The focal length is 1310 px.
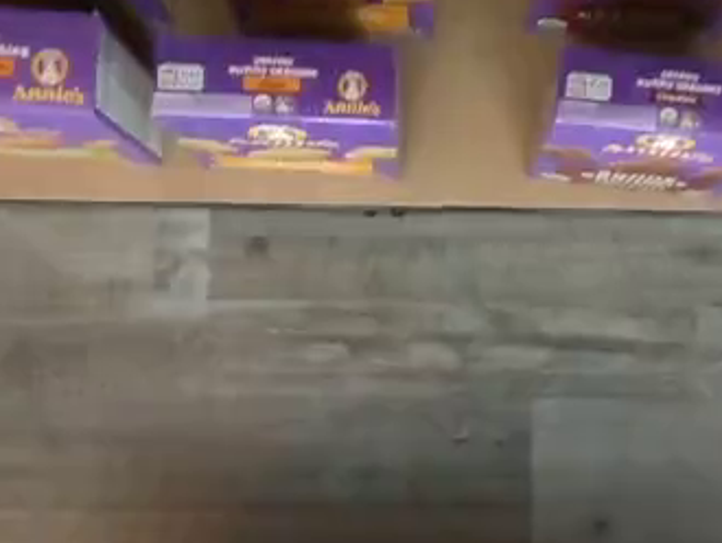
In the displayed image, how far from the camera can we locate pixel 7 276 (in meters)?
1.023

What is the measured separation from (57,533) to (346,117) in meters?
0.440

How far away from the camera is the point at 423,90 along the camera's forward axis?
3.104 ft

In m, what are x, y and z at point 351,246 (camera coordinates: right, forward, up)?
(-0.008, 1.012, 0.019)

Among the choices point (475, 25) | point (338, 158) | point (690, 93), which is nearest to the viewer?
point (690, 93)

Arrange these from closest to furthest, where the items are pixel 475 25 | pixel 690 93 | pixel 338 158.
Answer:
pixel 690 93 < pixel 338 158 < pixel 475 25

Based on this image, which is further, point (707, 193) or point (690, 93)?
point (707, 193)

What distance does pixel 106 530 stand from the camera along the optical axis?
1.005 meters

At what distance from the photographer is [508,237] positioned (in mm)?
1006

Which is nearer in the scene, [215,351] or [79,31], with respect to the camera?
[79,31]

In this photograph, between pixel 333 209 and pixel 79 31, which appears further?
pixel 333 209

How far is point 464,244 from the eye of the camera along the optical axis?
1.007 m

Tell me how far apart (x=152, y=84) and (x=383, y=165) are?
16.4 cm

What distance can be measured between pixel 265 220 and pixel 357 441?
0.183m

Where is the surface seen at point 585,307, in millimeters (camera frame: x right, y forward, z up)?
(172, 999, -28)

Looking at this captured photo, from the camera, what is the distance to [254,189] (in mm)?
950

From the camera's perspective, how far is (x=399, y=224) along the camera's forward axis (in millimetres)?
1011

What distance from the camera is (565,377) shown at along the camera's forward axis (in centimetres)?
99.5

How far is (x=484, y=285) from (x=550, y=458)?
0.140 m

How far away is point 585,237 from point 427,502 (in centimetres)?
23.4

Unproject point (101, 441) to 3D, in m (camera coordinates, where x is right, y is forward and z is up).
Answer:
(-0.193, 1.010, -0.127)

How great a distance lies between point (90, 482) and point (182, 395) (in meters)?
0.093

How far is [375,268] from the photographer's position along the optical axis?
100.9cm
